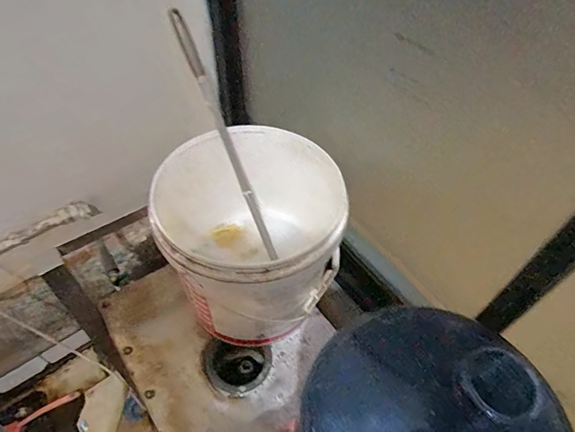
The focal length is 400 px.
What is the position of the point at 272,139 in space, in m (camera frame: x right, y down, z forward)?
(-0.028, -0.142, 0.744)

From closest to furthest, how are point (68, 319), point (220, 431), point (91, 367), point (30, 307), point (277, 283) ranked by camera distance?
point (277, 283) → point (220, 431) → point (30, 307) → point (68, 319) → point (91, 367)

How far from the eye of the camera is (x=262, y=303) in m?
0.635

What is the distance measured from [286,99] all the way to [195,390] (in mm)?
701

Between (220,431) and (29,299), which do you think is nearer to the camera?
(220,431)

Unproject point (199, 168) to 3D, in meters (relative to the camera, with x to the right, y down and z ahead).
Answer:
(-0.157, -0.084, 0.712)

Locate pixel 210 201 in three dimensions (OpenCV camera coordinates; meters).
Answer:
(-0.153, -0.029, 0.792)

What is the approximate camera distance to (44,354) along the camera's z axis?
4.369ft

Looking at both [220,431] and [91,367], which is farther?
[91,367]

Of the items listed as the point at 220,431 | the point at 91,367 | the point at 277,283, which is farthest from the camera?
the point at 91,367

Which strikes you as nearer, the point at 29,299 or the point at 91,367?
the point at 29,299

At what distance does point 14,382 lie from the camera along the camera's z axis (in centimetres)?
133.0

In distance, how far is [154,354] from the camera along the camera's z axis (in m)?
0.775

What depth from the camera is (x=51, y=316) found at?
4.076 ft

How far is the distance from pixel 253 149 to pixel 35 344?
1054 millimetres

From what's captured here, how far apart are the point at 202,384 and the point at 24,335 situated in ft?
2.676

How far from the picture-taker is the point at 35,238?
3.386ft

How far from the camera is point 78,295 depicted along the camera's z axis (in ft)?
3.221

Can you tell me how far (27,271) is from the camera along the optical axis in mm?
1075

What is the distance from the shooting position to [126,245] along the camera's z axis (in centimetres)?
126.4

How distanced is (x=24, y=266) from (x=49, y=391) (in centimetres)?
60.0

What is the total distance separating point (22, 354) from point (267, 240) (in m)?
1.022

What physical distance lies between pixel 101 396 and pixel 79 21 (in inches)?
46.82
